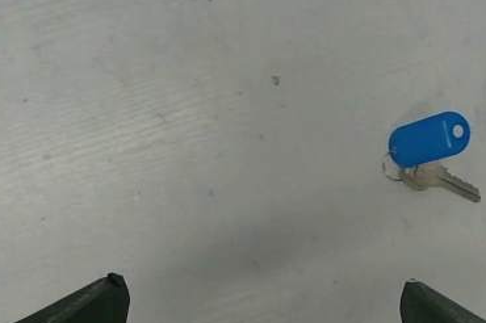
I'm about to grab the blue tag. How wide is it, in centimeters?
2.1 centimeters.

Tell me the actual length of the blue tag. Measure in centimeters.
4.5 centimeters.

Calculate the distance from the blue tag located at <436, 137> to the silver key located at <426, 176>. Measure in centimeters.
3.6 centimeters.

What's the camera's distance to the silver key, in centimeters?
29.4 centimeters.

